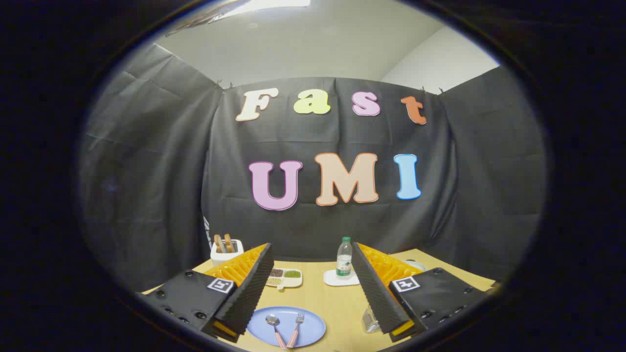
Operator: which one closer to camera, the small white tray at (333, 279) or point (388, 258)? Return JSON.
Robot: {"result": "point (388, 258)"}
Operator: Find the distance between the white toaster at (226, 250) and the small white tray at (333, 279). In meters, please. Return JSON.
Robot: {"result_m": 0.444}
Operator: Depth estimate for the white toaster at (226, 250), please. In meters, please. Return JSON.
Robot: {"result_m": 0.488}
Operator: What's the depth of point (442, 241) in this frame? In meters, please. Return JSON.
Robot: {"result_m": 0.704}
